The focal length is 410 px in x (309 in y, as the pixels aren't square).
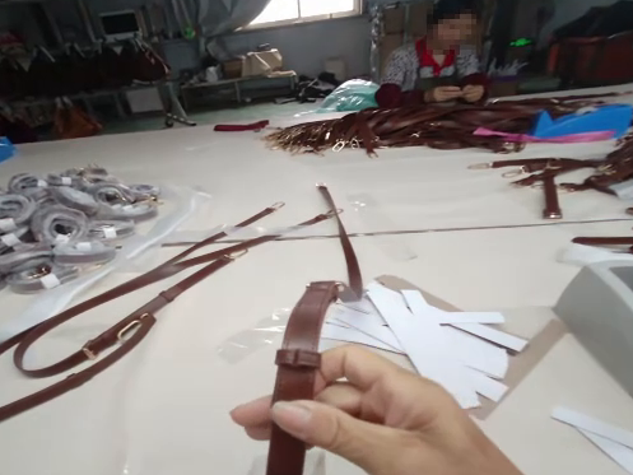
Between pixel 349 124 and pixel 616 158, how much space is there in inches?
26.52

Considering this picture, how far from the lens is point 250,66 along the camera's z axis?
540.8cm

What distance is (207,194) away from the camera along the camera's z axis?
0.980m

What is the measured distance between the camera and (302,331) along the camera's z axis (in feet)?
0.748

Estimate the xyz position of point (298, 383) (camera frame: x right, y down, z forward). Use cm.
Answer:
(-1.0, 9.8, 20.5)

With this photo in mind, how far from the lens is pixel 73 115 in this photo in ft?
11.298

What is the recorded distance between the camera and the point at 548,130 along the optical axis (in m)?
1.246

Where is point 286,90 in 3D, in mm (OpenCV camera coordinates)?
(-470, -2775, 5938)

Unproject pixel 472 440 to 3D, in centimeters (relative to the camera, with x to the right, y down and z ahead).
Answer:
(6.4, 11.4, 18.3)

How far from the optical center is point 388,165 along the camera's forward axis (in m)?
1.148

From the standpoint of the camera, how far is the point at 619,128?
3.893ft

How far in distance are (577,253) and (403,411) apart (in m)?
0.600

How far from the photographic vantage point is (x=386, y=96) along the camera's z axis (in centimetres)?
183.3

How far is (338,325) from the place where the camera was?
20.52 inches

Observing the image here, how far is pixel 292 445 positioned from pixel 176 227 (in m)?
0.683

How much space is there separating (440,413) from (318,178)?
93.5 centimetres

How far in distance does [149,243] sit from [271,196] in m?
0.336

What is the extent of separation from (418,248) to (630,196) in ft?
1.348
